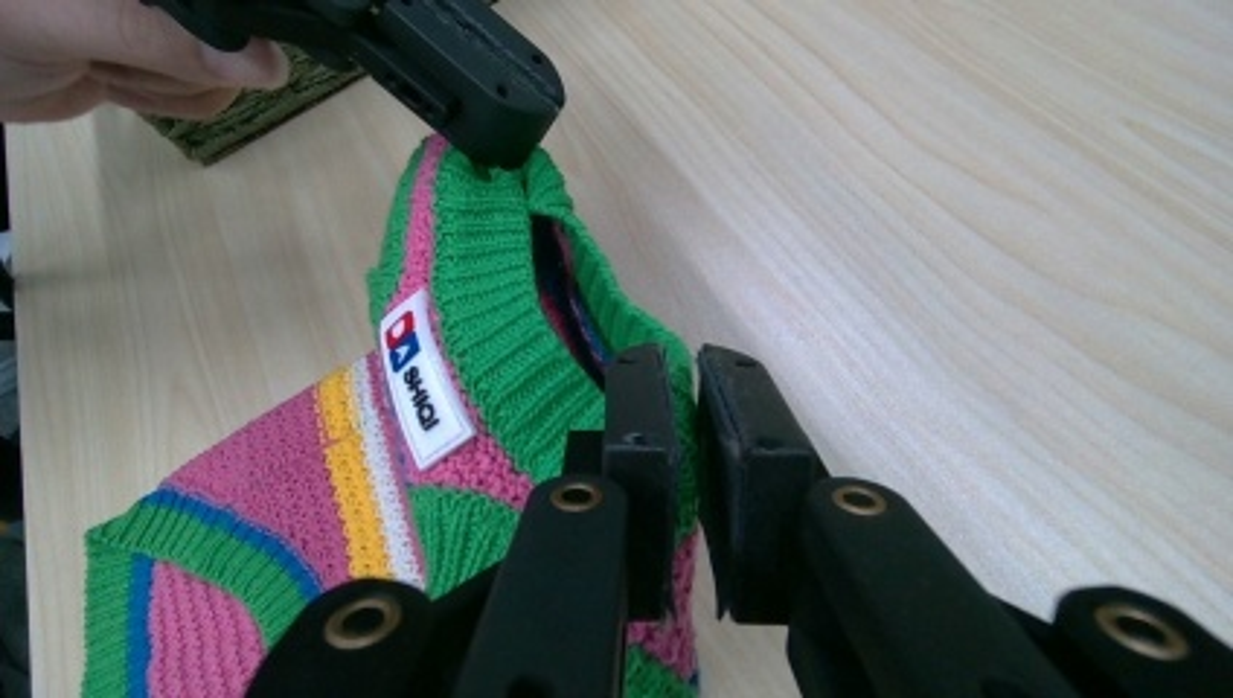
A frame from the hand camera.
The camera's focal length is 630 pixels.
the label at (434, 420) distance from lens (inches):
5.0
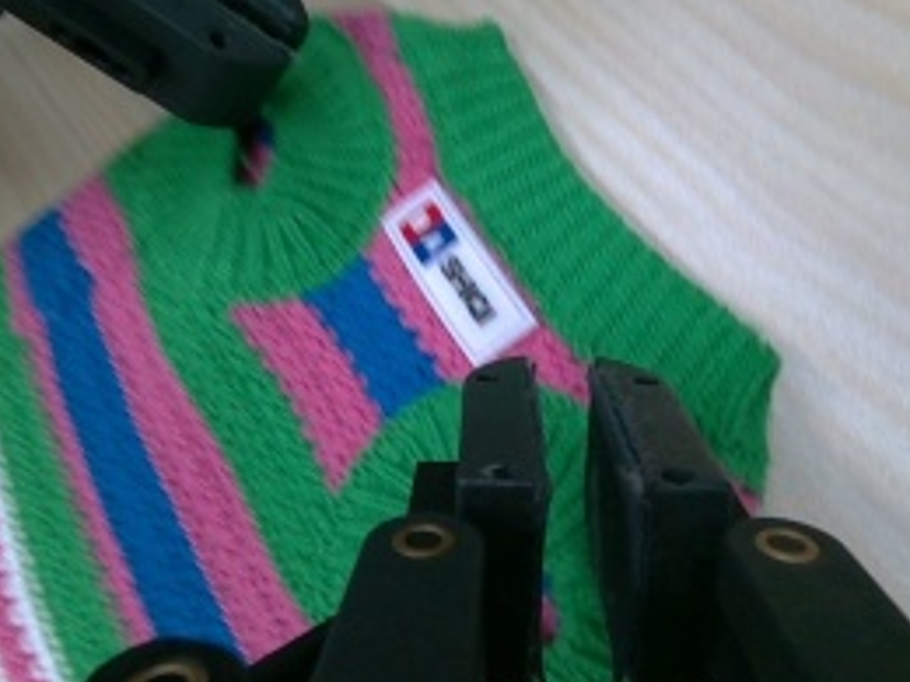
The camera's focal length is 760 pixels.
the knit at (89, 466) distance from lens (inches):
6.2
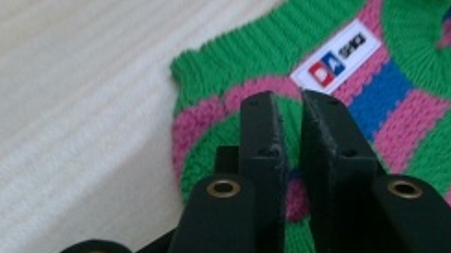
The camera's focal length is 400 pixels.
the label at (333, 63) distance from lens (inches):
5.6
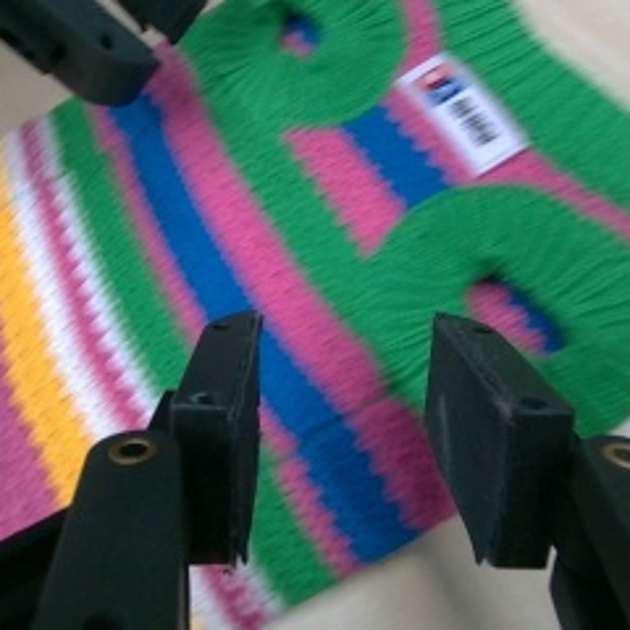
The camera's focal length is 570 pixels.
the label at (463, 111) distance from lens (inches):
6.0
